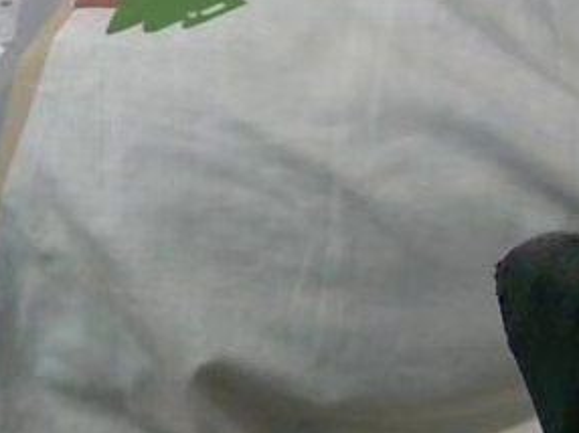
The range from the camera to the white pillow at (337, 136) is 11 inches.
The range from the camera to point (191, 427) is 11 inches.
The camera depth at point (521, 326) is 4 inches.
The z-distance from the camera to point (21, 391) is 11 inches.
From the viewpoint of this photo, point (266, 15) is 11 inches away.
